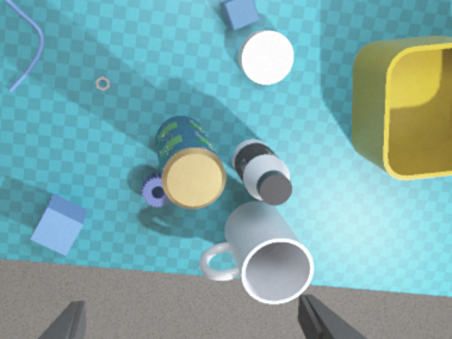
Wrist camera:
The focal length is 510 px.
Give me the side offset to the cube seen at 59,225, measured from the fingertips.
left by 11.6 cm
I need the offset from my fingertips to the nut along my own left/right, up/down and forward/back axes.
left by 7.2 cm, up by 3.6 cm, forward by 34.7 cm
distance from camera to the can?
40.9 cm
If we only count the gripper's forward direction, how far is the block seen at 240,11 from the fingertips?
33.2 cm
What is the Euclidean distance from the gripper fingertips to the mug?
39.0 cm
